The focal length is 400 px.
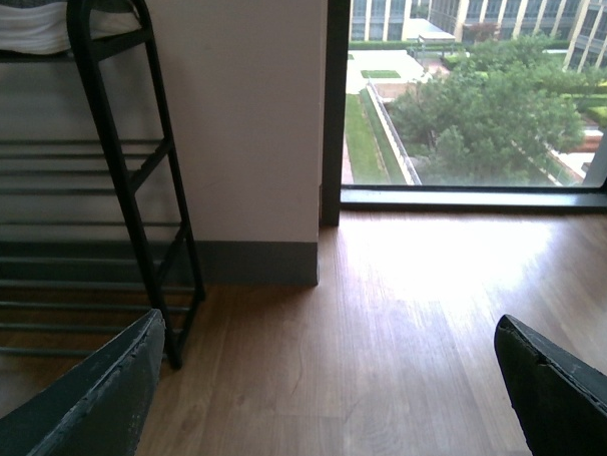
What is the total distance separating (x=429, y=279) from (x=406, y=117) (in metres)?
0.473

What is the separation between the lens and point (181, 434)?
590 millimetres

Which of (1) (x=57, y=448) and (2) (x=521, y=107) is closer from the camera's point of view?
(1) (x=57, y=448)

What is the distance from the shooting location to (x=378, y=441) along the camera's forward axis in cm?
58.2

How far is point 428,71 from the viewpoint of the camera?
1042mm

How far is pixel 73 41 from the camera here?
384mm

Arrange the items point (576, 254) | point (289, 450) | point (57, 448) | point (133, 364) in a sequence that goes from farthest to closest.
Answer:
point (576, 254) > point (289, 450) > point (133, 364) > point (57, 448)

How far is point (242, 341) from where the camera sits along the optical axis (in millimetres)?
741

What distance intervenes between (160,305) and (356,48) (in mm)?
777

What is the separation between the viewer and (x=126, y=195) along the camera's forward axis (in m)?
0.501

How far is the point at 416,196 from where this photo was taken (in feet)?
3.901

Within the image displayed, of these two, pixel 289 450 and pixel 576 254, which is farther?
pixel 576 254

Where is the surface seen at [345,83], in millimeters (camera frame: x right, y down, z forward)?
(95, -332, 923)

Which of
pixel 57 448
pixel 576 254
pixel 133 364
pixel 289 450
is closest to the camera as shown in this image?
pixel 57 448

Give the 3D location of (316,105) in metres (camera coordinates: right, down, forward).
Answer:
(0.020, -0.198, 0.648)

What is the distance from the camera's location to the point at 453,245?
1.013 m

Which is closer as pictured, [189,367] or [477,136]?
[189,367]

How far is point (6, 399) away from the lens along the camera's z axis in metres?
0.642

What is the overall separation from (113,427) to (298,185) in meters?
0.675

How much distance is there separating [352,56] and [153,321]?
3.413 feet

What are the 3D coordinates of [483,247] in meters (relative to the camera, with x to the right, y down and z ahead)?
(0.452, 0.048, 1.005)

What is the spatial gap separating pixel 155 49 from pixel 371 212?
742 mm

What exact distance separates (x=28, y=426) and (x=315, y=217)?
722 millimetres
